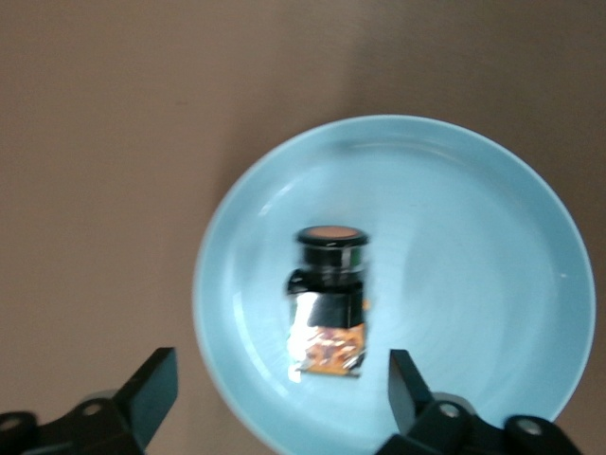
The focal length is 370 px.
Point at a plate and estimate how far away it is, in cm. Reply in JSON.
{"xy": [480, 282], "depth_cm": 17.6}
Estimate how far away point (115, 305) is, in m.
0.217
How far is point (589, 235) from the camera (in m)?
0.172
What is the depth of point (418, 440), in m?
0.086
